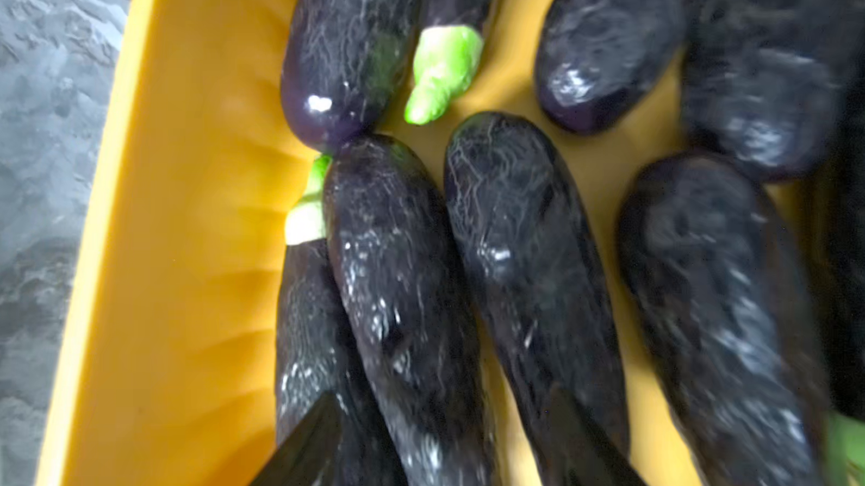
need to line the fingers up with the yellow tub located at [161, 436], which way, left or right? Left, that's it.
need to line the fingers up with the dark purple eggplant located at [711, 268], which way, left or right? Right, that's it.
Looking through the gripper camera, what's the vertical distance between the gripper's aim line and the yellow tub? In cm, please. Just 1.4 centimetres down.
